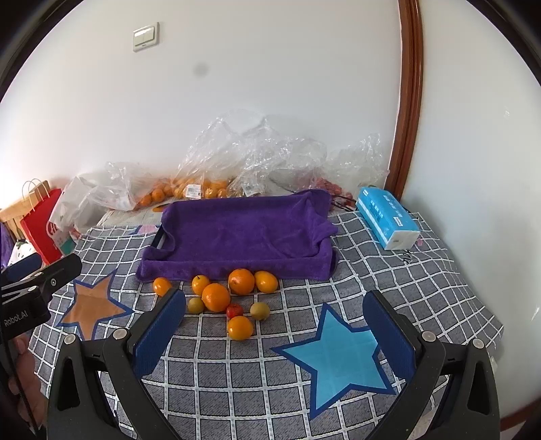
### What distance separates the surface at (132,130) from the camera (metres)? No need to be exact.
Maybe 0.49 metres.

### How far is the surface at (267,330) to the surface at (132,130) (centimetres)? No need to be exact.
It comes to 67 centimetres.

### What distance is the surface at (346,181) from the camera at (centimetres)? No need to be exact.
The depth is 56 centimetres.

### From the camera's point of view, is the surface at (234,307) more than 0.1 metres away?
Yep

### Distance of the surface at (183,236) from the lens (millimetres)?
Close to 414 millimetres.

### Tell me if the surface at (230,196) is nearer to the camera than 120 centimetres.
Yep

